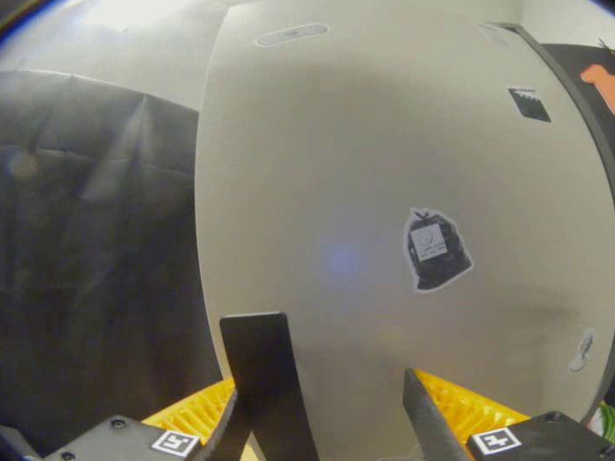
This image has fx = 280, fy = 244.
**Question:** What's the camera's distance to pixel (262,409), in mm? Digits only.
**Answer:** 101

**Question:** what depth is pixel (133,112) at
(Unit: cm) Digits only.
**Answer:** 69

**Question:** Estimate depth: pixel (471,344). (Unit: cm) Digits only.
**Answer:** 13

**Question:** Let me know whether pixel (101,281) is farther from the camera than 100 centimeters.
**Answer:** no

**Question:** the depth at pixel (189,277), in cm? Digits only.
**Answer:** 84

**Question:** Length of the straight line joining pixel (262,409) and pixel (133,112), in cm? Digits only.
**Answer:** 96

